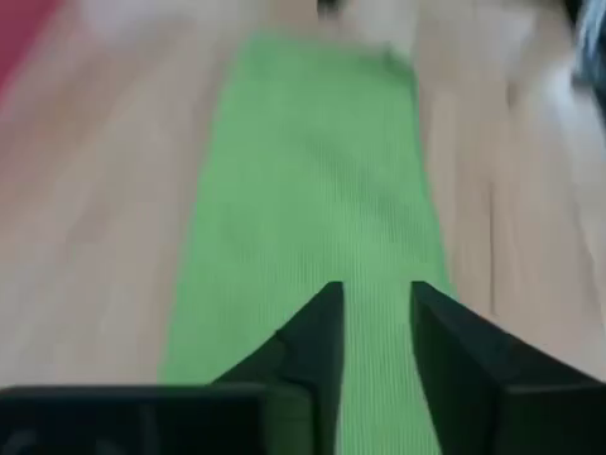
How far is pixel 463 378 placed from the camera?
6.8 cm

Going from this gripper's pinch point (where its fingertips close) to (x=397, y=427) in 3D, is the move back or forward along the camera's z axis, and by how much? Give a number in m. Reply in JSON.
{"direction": "forward", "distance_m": 0.073}

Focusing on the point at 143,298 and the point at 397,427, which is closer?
the point at 397,427

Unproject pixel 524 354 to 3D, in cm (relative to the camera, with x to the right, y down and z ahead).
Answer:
(3.6, 2.1, 6.3)

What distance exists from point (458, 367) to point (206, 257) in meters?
0.173

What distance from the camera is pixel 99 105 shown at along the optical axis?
285 millimetres

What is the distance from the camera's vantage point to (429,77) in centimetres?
35.5

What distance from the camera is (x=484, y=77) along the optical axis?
14.42 inches

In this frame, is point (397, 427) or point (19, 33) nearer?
point (397, 427)

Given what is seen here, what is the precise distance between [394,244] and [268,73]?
6.98 inches

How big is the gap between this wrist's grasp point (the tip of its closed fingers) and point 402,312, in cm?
11.5

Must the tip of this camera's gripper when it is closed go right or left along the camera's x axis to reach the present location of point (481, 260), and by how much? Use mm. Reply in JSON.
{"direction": "right", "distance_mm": 89}

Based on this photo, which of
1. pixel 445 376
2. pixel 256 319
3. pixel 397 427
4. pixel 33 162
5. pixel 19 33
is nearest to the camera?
pixel 445 376

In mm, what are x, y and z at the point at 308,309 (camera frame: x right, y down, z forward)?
(1, 17, 88)

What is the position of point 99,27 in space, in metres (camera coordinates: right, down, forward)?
(-0.160, -0.158, 0.338)

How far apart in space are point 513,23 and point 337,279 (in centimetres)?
40.8

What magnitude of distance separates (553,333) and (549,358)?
0.615 ft

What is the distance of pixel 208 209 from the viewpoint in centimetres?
24.3

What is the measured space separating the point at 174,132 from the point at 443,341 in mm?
245

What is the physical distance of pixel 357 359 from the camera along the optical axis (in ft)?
0.650

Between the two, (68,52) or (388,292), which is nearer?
(388,292)

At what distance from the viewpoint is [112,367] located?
0.186 metres

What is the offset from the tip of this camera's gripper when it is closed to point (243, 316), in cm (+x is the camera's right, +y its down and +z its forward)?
(-5.0, 2.4, 9.8)

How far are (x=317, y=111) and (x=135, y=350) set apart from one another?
20.3 centimetres

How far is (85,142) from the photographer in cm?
26.4

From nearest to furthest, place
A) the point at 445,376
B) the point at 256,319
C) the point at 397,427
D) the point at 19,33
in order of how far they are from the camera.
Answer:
the point at 445,376 → the point at 397,427 → the point at 256,319 → the point at 19,33

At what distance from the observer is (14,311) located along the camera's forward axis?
0.197 m
